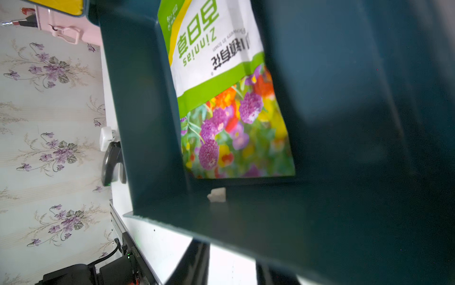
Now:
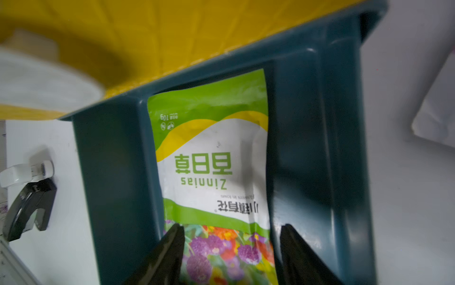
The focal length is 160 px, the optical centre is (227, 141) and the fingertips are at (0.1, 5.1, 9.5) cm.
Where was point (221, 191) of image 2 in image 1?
[212, 44]
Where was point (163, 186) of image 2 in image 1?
[176, 85]
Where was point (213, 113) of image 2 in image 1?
out of view
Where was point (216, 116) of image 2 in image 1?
out of view
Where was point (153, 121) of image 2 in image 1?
[163, 29]
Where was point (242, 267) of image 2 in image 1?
[246, 131]
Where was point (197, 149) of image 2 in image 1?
[189, 18]
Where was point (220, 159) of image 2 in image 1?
[207, 8]
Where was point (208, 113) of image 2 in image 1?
out of view
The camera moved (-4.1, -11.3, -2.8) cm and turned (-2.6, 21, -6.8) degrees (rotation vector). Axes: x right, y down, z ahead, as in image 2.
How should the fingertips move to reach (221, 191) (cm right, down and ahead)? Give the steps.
Match in image 1: (212, 44)
Lens distortion: small
With the camera's turn undone = (212, 44) rotated by (2.6, -21, 6.8) degrees = (161, 19)
Shift in y = 19 - 191 = -172 px
Pixels from centre = 19 - 141 = -122 px
Depth = (focal length · move down - pixels from centre · move ahead) / shift = (160 · (-11.3) - (-122) · (-2.8)) / (-172) = (-1808 - 341.6) / (-172) = -2149.6 / (-172) = 12.5 cm
Right of the camera ≈ -0.5 cm
Down from the camera ≈ 3.6 cm
From the fingertips = (right, down, depth) - fingertips = (-0.5, 3.6, 12.5) - (0.1, 5.1, 9.5) = (-0.6, -1.5, 3.0) cm
Between the fingers? no
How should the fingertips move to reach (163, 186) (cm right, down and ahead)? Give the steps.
Match in image 1: (176, 85)
Lens distortion: small
With the camera's turn undone = (176, 85) rotated by (2.6, -21, 6.8) degrees = (107, 53)
Shift in y = 53 - 186 = -133 px
Pixels from centre = 53 - 141 = -88 px
Depth = (focal length · move down - pixels from centre · move ahead) / shift = (160 · (-11.3) - (-88) · (-2.8)) / (-133) = (-1808 - 246.4) / (-133) = -2054.4 / (-133) = 15.4 cm
Right of the camera ≈ -6.2 cm
Down from the camera ≈ 4.0 cm
From the fingertips = (right, down, depth) - fingertips = (-6.2, 4.0, 15.4) - (0.1, 5.1, 9.5) = (-6.3, -1.1, 5.9) cm
Between the fingers? no
